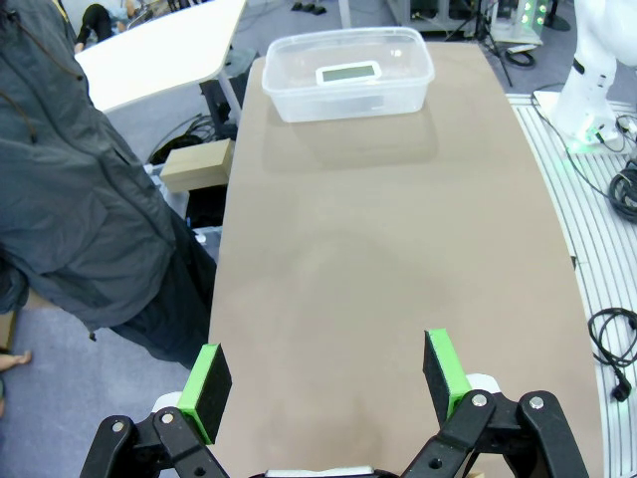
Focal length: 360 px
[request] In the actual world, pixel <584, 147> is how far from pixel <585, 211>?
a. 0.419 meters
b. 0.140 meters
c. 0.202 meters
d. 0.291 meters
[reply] c.
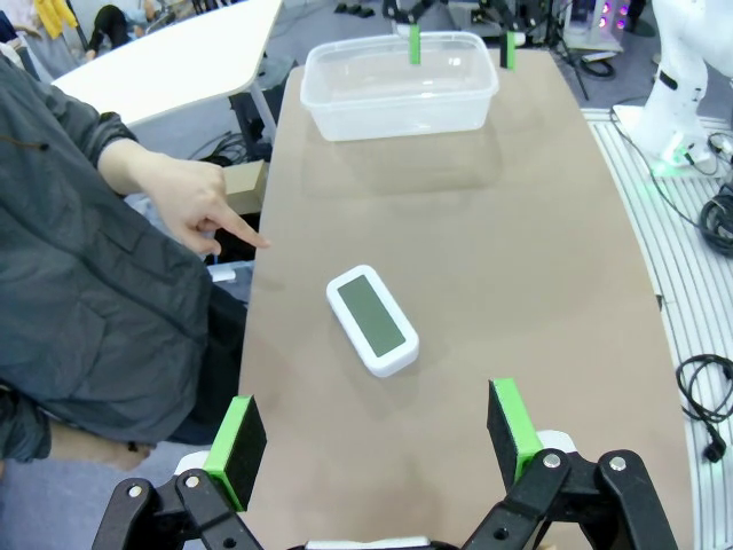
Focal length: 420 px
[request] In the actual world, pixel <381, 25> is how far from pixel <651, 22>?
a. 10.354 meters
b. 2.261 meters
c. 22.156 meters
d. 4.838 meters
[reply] b.
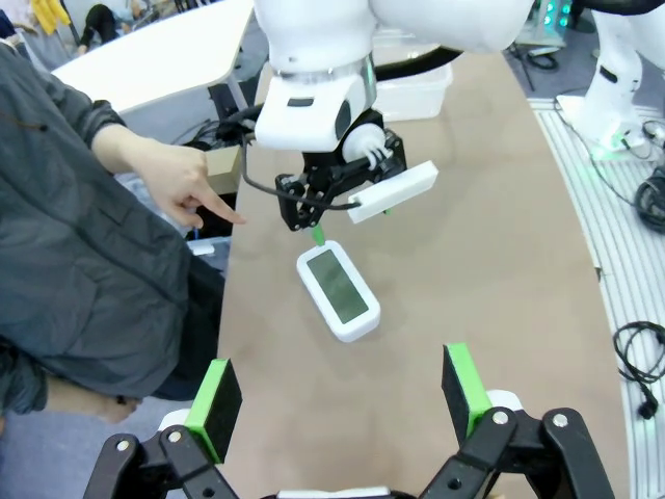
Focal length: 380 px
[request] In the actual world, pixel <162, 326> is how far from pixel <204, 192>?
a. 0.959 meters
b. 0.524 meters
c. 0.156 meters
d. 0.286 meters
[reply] d.
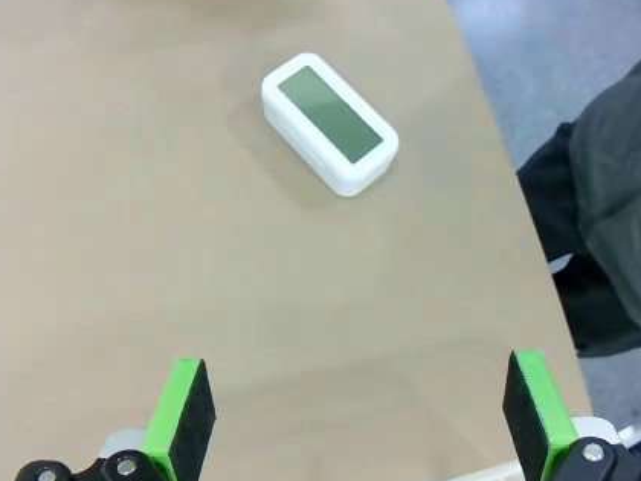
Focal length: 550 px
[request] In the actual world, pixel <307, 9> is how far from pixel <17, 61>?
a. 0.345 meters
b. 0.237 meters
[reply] a.
